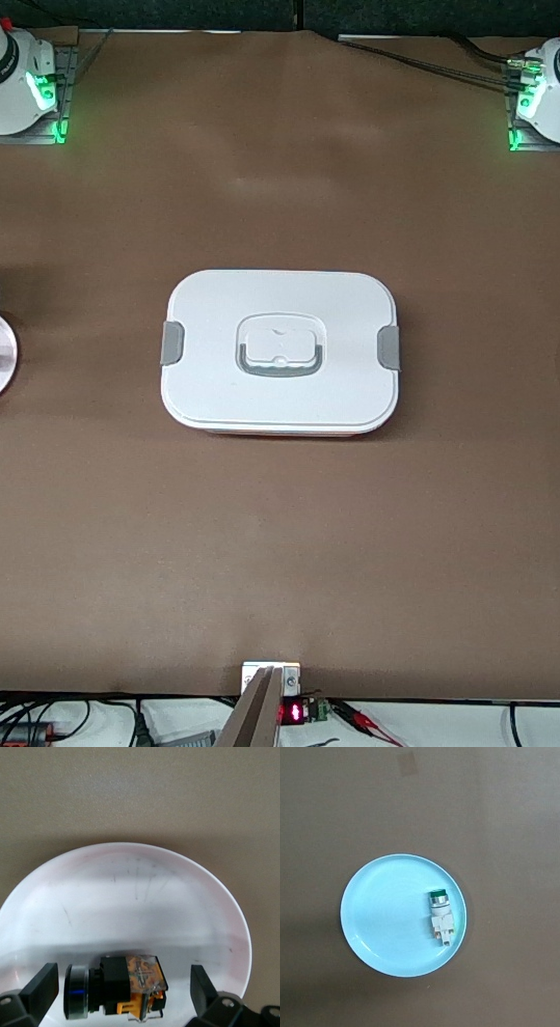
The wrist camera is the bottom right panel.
The scene depth at the blue plate at [381, 928] is 23 inches.
To fit around the blue plate at [381, 928], the fingers should spread 7 inches.
The real-world distance between the small white-and-green component at [440, 915] and the blue plate at [381, 928] is approximately 4 inches.
From the viewpoint of this photo, the small white-and-green component at [440, 915] is 21 inches away.
